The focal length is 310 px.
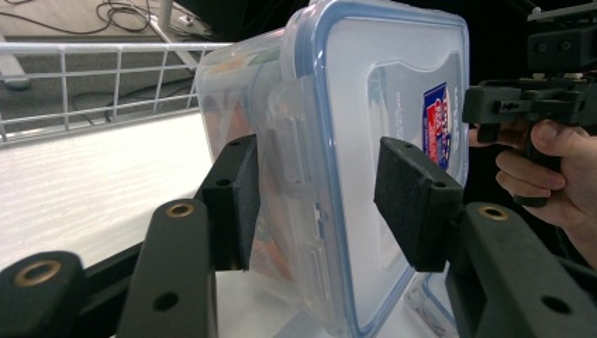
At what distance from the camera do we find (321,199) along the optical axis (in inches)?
4.41

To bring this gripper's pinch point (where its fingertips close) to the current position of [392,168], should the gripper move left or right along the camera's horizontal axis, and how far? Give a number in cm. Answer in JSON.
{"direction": "right", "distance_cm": 2.1}

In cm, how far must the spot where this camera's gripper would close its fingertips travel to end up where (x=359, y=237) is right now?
4.6

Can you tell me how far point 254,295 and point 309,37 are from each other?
11.9 centimetres

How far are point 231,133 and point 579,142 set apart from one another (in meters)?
0.243

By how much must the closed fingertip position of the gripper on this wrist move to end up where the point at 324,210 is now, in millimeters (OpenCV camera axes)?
(0, 13, 1)

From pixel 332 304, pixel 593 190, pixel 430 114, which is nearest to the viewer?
pixel 332 304

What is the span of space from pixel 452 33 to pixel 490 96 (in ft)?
0.174

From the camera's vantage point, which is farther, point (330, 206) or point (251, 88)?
point (251, 88)

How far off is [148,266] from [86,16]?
6.657 feet

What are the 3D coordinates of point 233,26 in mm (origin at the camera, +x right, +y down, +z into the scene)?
(-378, -824, 1752)

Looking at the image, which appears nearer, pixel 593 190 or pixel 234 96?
pixel 234 96

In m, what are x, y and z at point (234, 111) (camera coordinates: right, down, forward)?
(-0.031, -0.028, 0.147)

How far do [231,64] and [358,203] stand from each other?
3.56 inches

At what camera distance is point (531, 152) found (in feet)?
0.834

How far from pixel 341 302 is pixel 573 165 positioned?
22.7 cm

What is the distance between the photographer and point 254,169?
0.353 feet

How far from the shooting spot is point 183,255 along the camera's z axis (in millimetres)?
61

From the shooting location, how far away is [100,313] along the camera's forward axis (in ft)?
0.205

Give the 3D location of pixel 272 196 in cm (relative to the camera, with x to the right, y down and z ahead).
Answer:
(-1.2, 1.2, 13.9)

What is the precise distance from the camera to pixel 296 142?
111 millimetres

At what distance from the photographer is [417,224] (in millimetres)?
84

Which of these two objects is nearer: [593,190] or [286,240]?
[286,240]

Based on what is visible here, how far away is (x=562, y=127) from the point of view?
216 mm

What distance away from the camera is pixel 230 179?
0.278ft

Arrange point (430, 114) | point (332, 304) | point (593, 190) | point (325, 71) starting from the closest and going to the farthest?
1. point (325, 71)
2. point (332, 304)
3. point (430, 114)
4. point (593, 190)

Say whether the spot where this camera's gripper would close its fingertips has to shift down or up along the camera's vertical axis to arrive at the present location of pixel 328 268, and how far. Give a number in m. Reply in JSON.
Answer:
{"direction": "down", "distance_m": 0.038}
